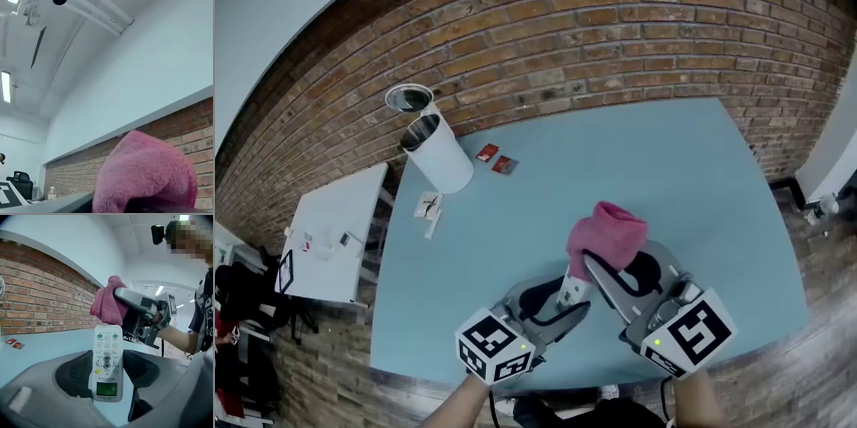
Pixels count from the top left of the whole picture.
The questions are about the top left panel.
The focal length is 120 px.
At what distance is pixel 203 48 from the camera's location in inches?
20.63

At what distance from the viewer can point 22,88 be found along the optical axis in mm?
2947

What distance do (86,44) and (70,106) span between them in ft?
3.780

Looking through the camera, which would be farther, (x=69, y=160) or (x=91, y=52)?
(x=91, y=52)

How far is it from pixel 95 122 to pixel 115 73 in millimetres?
543

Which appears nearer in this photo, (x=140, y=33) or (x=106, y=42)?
(x=140, y=33)

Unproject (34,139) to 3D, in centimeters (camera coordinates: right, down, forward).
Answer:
(-243.4, 103.0, 352.3)

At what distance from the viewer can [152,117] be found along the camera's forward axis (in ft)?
2.312

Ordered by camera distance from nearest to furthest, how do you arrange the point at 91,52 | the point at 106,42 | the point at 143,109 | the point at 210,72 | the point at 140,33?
the point at 210,72 → the point at 143,109 → the point at 140,33 → the point at 106,42 → the point at 91,52

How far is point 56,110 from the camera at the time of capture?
3446mm

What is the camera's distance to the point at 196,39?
0.585 metres

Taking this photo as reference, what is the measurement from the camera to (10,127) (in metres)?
3.310

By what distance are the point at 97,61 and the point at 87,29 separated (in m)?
0.579

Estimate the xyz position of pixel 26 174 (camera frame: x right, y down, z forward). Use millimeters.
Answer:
(-1330, 1032, 1492)

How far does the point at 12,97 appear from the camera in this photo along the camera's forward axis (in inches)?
127.58

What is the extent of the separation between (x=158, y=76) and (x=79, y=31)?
1740mm

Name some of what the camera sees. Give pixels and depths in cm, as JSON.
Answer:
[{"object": "bunched pink cloth", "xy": [139, 187], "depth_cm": 6.4}]

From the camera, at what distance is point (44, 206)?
0.052 m
